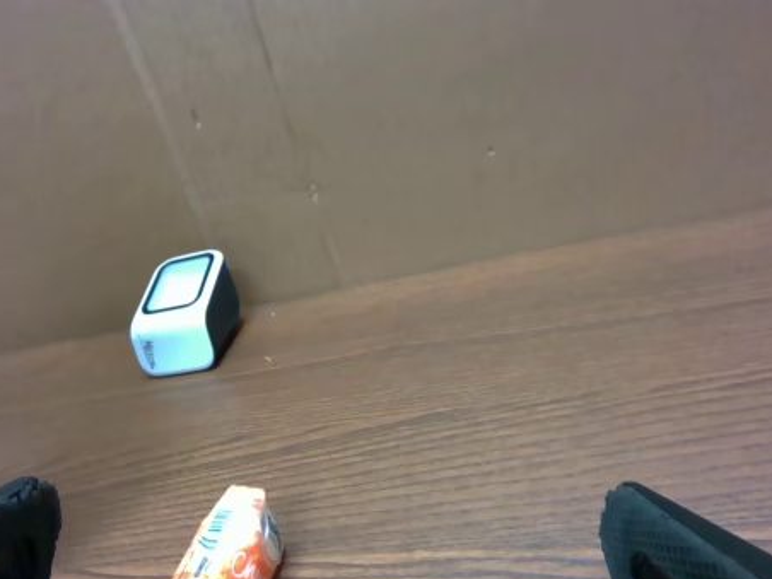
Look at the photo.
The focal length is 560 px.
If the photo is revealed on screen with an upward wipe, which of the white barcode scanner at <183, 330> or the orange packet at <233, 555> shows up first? the orange packet
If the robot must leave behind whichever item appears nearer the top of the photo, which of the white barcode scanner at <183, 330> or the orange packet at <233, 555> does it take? the orange packet
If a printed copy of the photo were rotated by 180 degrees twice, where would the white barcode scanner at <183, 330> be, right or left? left
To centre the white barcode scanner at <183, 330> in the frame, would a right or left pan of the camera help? left
